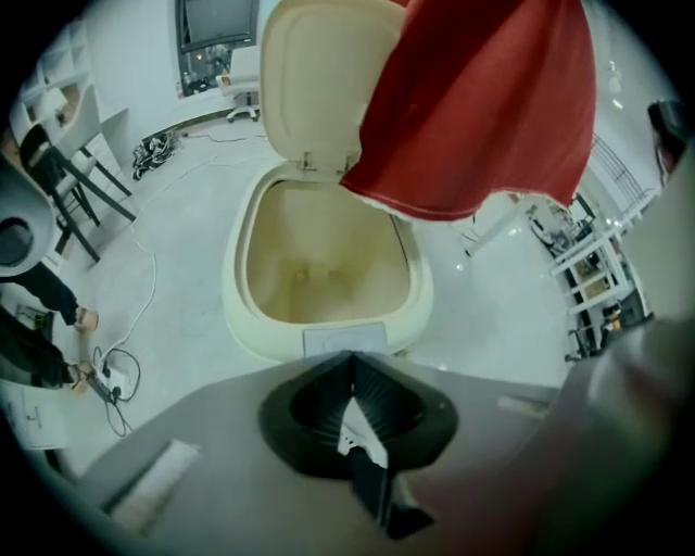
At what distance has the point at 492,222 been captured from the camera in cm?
102.7

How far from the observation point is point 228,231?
0.593 metres

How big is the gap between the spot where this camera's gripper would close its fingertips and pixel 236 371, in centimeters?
51.9

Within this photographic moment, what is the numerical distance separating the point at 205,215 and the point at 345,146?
78.6 centimetres

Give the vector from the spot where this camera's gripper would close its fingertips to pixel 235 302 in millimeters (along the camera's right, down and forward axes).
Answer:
(-118, -24, 27)

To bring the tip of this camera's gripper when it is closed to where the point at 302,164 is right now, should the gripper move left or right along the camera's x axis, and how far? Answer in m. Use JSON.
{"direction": "left", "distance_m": 0.080}

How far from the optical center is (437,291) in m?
0.668

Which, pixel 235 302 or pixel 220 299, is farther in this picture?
pixel 220 299

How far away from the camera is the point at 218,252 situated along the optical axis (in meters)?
0.545

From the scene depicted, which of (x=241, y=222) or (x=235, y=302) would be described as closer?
(x=235, y=302)

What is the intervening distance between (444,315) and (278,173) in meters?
0.731

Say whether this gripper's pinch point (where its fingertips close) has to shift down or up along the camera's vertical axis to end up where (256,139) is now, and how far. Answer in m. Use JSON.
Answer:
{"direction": "up", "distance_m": 1.114}

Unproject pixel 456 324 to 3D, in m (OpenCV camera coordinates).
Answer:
(0.458, 0.227, 0.616)

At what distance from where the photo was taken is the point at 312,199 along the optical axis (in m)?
0.271

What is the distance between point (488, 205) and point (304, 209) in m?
1.634

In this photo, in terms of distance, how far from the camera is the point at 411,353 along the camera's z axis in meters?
0.531

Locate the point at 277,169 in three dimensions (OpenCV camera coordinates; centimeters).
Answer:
(-10.7, -15.0, 20.8)

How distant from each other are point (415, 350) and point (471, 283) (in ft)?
1.613

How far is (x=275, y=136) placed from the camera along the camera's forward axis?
0.176 m

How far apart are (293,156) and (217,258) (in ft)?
1.810

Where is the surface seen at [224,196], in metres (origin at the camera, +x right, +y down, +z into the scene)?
(-0.643, -0.387, 0.674)

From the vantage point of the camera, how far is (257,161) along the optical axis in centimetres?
84.8

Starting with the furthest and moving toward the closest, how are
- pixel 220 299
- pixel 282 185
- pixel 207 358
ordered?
pixel 220 299 → pixel 207 358 → pixel 282 185

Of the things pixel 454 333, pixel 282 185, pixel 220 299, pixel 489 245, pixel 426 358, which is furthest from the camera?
pixel 489 245

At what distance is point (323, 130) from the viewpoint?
0.181 meters

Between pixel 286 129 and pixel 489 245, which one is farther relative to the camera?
pixel 489 245

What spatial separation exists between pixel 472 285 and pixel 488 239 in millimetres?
257
